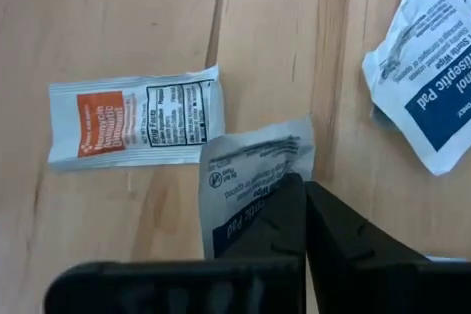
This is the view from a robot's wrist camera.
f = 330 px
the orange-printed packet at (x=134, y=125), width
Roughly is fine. 3 centimeters
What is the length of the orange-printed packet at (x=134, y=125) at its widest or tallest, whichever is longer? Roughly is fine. 6 centimeters
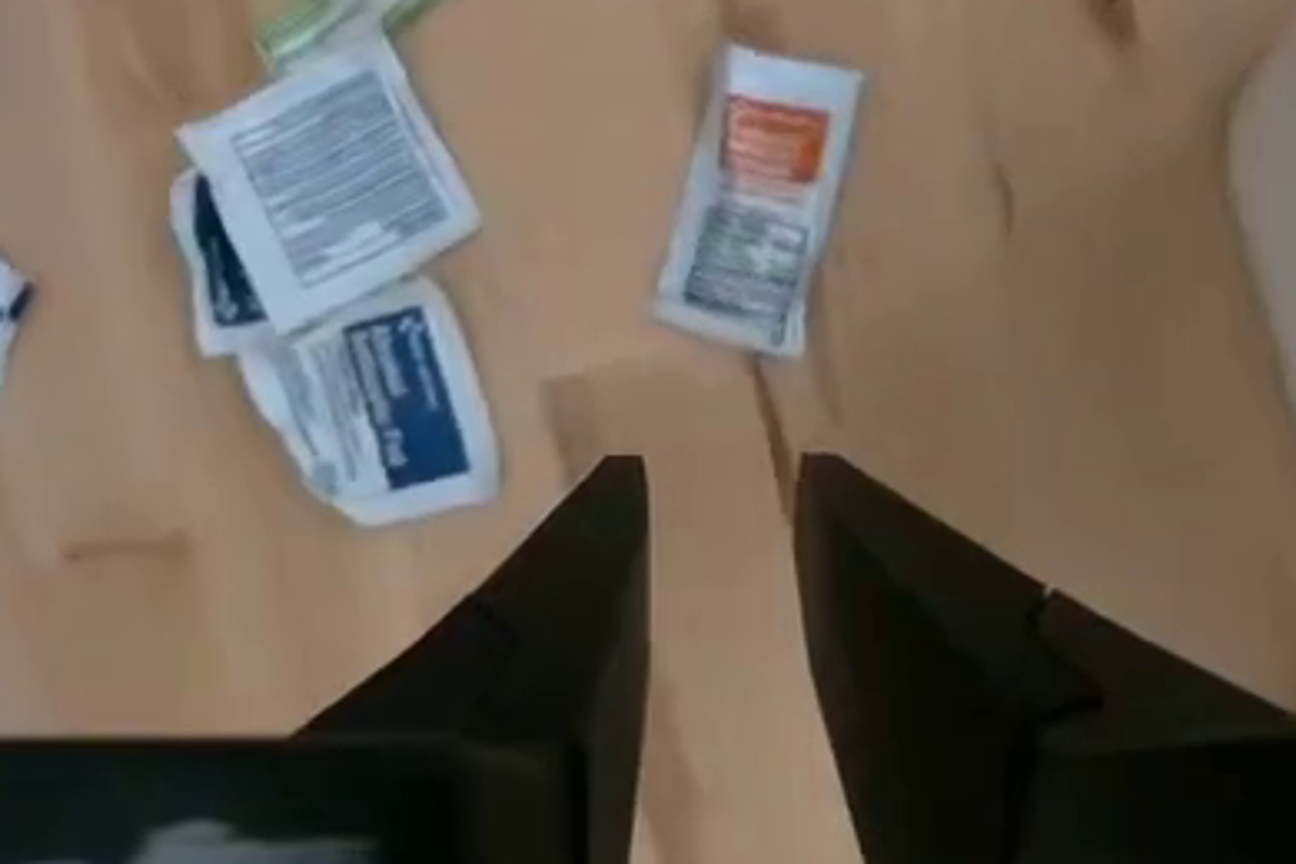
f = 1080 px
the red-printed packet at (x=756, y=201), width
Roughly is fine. 3 centimeters
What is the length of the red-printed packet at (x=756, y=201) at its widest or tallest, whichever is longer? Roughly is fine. 6 centimeters
